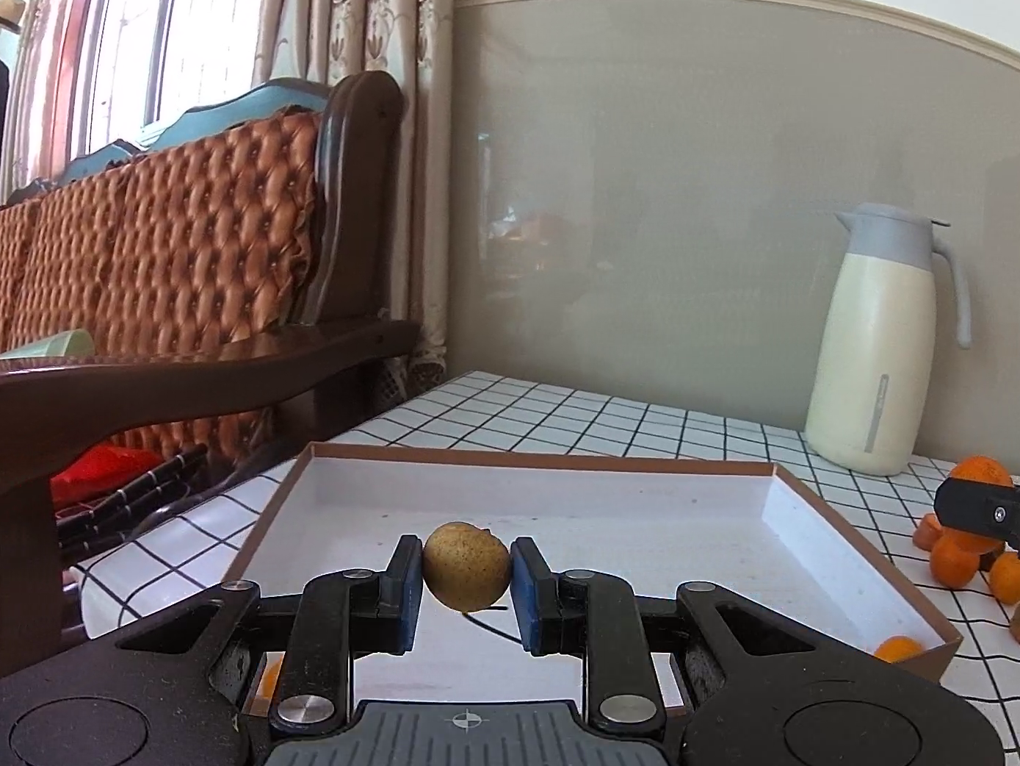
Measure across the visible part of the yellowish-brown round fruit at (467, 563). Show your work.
Real span ≈ 2.5 cm
Edges: (467, 523), (467, 614)
Span in pixels = 614 - 523 = 91 px
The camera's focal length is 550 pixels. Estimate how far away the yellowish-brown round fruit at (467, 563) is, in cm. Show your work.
Depth = focal length * real span / span in pixels = 550 * 2.5 / 91 = 15.1 cm
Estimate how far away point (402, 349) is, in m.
0.676
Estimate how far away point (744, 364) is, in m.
0.605
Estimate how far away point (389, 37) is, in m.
0.619
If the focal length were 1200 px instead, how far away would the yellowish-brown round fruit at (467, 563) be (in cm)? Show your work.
Depth = focal length * real span / span in pixels = 1200 * 2.5 / 91 = 33.0 cm
